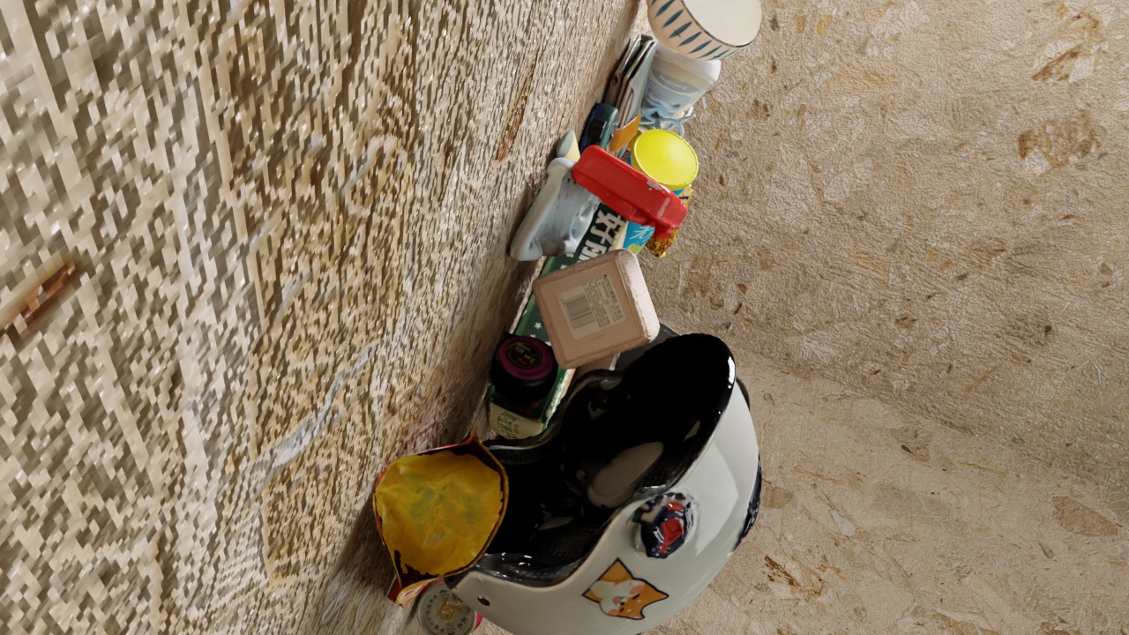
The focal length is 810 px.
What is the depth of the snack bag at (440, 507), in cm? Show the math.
Edge pixels: (377, 530), (508, 481)
Actual size ≈ 9.4 cm
Apparent size = sqrt((508 - 377)^2 + (530 - 481)^2) = 140 px
Distance = focal length * actual size / apparent size = 810 * 9.4 / 140 = 54.4 cm
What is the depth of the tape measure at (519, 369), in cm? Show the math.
Edge pixels: (524, 336), (524, 404)
Actual size ≈ 5.9 cm
Apparent size = 404 - 336 = 68 px
Distance = focal length * actual size / apparent size = 810 * 5.9 / 68 = 70.3 cm
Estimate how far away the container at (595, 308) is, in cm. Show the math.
Edge pixels: (544, 326), (648, 290)
Actual size ≈ 9.3 cm
Apparent size = sqrt((648 - 544)^2 + (326 - 290)^2) = 110 px
Distance = focal length * actual size / apparent size = 810 * 9.3 / 110 = 68.5 cm
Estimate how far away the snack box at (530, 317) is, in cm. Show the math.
Edge pixels: (601, 206), (507, 438)
Actual size ≈ 25.4 cm
Apparent size = sqrt((601 - 507)^2 + (438 - 206)^2) = 250 px
Distance = focal length * actual size / apparent size = 810 * 25.4 / 250 = 82.3 cm
